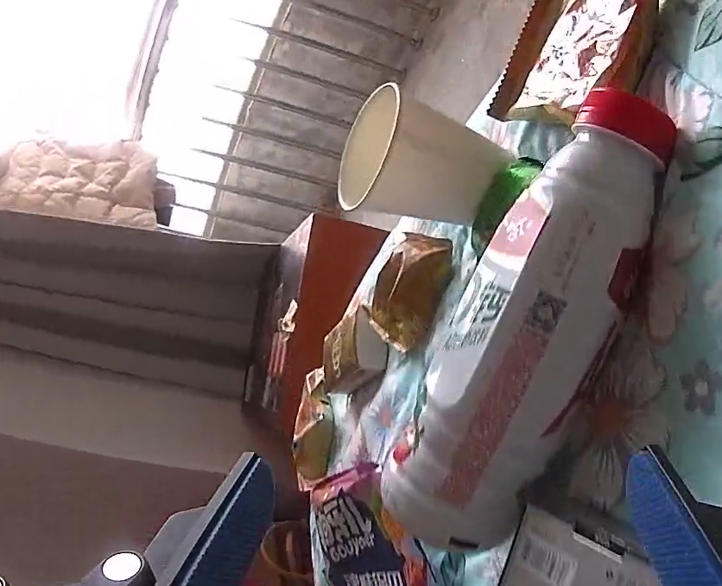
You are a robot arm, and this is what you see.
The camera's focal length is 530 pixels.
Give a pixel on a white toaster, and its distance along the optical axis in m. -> not in this picture
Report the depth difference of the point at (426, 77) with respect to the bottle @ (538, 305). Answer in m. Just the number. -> 1.71
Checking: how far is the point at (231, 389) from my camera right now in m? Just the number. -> 1.50
